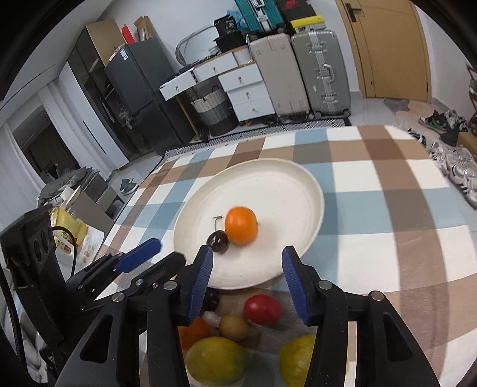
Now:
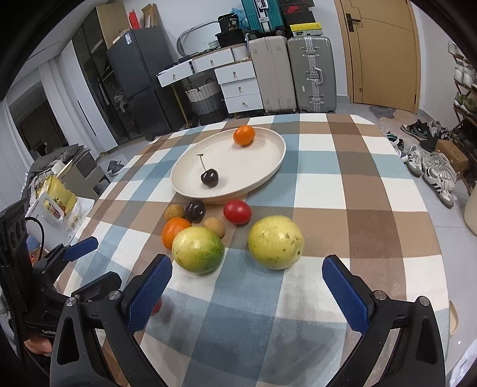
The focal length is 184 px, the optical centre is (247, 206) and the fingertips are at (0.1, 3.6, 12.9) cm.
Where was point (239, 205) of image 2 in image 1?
[264, 304]
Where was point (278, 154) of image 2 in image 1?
[312, 208]
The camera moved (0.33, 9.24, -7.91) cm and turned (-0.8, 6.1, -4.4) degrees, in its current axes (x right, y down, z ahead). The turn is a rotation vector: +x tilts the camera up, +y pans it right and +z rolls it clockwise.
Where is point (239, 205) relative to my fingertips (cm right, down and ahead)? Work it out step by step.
In image 1: (264, 304)
Lens distortion: too large to triangulate
Depth by eye ≈ 23.1 cm
Right of the camera = (x − centre x) × depth ÷ focal length = (239 − 247) × 23.1 ÷ 184 = -1.0 cm
Down from the camera = (y − centre y) × depth ÷ focal length = (205 − 206) × 23.1 ÷ 184 = -0.1 cm
Offset = (right, down, depth) − fingertips = (-1.0, -0.1, 23.1) − (0.1, 3.6, 12.9) = (-1.1, -3.7, 10.2) cm
Between the fingers? no
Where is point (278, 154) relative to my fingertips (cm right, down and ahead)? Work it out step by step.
In image 1: (312, 208)
Lens distortion: small
With the camera's turn undone = (312, 208) rotated by (0.8, -6.1, 4.4) degrees = (290, 209)
Disparity in y = 209 − 154 = 55 px
Pixels from centre = 209 − 206 = 3 px
Depth = (focal length × move down − pixels from centre × move ahead) ÷ disparity = (184 × 9.24 − 3 × (-7.91)) ÷ 55 = (1700.16 − (-23.73)) ÷ 55 = 1723.89 ÷ 55 = 31.3 cm
Right of the camera ≈ 5.4 cm
Down from the camera ≈ -9.1 cm
Offset = (right, down, depth) − fingertips = (5.4, -9.1, 31.3) − (0.1, 3.6, 12.9) = (5.3, -12.7, 18.4) cm
Between the fingers? no
